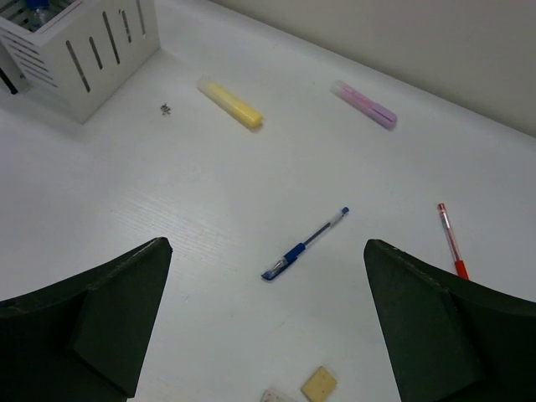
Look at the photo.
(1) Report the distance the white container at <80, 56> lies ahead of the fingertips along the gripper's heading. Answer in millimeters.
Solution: 301mm forward.
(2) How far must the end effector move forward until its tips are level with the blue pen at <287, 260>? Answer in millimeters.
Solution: Roughly 124mm.
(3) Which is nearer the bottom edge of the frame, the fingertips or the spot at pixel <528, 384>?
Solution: The spot at pixel <528, 384> is nearer the bottom of the frame than the fingertips.
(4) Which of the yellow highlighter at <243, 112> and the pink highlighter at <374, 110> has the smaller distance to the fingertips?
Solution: Closer one's the yellow highlighter.
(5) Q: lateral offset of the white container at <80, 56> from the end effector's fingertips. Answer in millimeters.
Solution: For the white container at <80, 56>: 222mm to the left.
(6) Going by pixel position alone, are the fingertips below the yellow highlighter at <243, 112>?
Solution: Yes.
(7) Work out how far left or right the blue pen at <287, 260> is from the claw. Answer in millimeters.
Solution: About 26mm to the right, I think.
